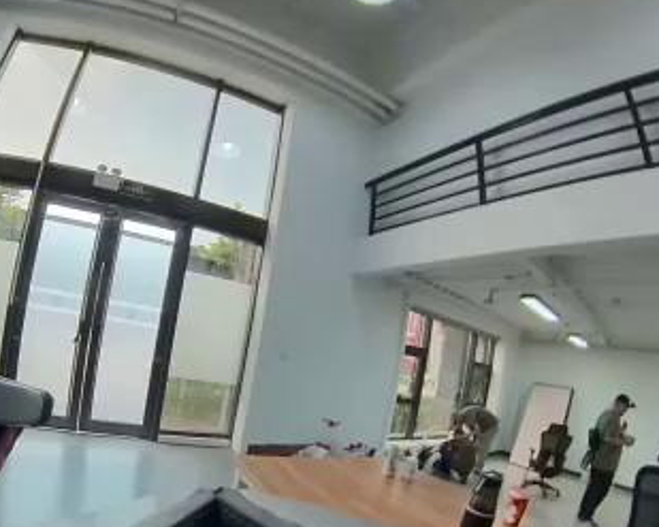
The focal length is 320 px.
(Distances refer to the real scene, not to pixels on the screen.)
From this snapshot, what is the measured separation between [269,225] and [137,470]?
10.156 ft

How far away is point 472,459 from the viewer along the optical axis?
4.586 metres

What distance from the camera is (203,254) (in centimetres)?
353.1

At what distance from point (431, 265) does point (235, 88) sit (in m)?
3.269

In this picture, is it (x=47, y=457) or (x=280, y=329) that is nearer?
(x=47, y=457)

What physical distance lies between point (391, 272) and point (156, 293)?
2.740m

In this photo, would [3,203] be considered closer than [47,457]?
No

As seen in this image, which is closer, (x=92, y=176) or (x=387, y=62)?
(x=92, y=176)

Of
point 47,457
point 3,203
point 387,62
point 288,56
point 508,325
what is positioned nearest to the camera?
point 47,457

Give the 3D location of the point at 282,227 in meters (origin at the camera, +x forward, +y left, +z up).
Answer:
(3.883, 0.538, 0.436)

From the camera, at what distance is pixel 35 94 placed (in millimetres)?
2577

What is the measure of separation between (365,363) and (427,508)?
3.311 meters

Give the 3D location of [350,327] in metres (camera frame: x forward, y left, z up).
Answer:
(4.269, -0.294, -0.817)

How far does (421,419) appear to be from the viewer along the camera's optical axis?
5.492 meters

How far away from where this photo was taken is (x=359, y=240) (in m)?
4.490

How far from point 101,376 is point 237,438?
5.677 feet

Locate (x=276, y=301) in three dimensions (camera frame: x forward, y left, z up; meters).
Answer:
(3.674, 0.594, -0.430)

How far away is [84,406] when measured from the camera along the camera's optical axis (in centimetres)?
239.5

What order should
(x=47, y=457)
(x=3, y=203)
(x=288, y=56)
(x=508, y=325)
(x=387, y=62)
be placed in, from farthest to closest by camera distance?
(x=508, y=325) → (x=387, y=62) → (x=288, y=56) → (x=3, y=203) → (x=47, y=457)

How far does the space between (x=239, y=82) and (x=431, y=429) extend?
6393 mm

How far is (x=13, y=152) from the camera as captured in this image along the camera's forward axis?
236.6 cm

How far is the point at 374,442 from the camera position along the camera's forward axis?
4272 millimetres

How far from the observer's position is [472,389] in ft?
21.568
